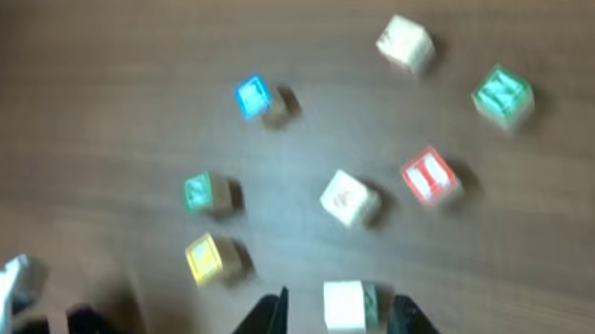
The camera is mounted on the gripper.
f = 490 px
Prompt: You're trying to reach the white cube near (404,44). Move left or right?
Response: right

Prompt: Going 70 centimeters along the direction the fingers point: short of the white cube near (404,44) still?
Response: no

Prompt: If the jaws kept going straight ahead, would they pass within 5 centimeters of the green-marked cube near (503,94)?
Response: no

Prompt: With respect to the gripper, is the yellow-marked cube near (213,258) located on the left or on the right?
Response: left

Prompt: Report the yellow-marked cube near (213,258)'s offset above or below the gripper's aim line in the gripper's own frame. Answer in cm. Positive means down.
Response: 18.9

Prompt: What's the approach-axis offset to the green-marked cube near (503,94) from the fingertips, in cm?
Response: 25.9

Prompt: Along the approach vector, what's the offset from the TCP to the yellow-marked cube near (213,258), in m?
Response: 0.257

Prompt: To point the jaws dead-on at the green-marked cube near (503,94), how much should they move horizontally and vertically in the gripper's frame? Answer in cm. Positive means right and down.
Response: [11.7, 4.5]

